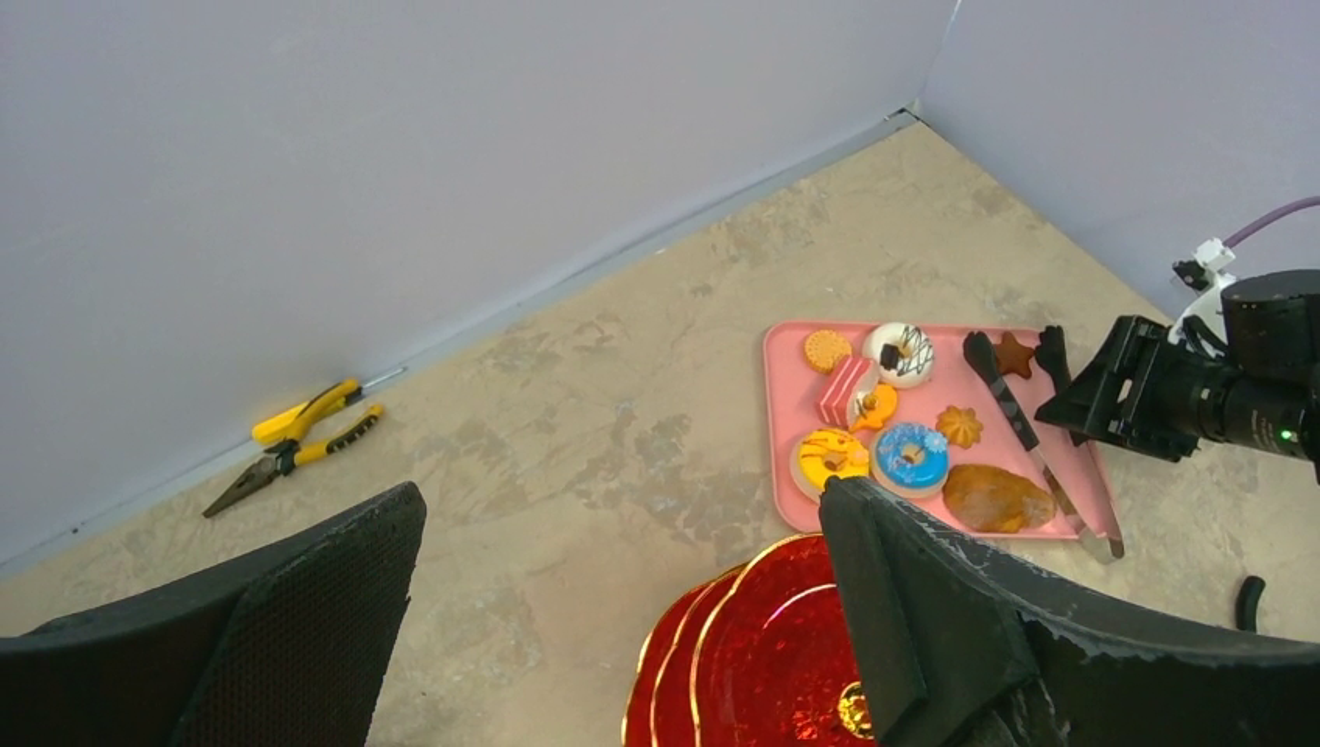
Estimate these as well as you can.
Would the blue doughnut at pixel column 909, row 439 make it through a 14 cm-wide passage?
Yes.
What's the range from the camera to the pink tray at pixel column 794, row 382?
Its depth is about 65.0 cm.
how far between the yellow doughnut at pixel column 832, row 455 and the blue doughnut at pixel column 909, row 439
Just about 7.8 cm.
